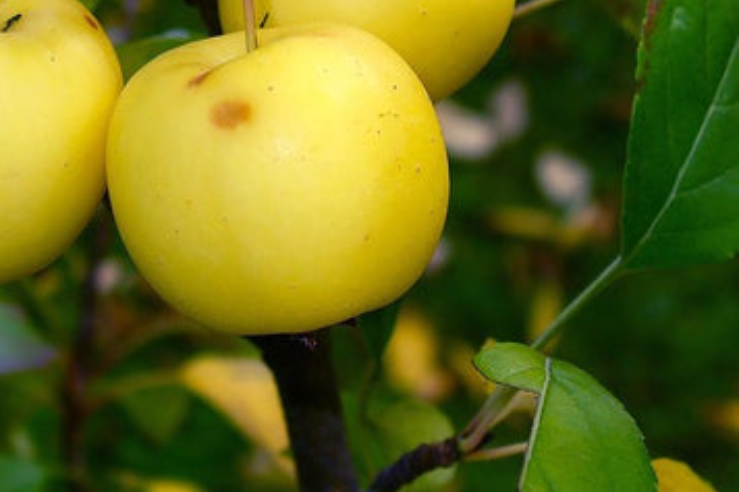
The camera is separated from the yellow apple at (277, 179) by 30.8 cm.
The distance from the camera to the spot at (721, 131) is 33.9 cm.
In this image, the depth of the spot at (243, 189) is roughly 30.8 cm.
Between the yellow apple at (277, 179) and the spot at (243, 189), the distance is 0.5 cm.
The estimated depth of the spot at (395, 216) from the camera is 31.5 cm.
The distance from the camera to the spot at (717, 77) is 33.4 cm.
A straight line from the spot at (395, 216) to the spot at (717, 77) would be 6.2 cm long.
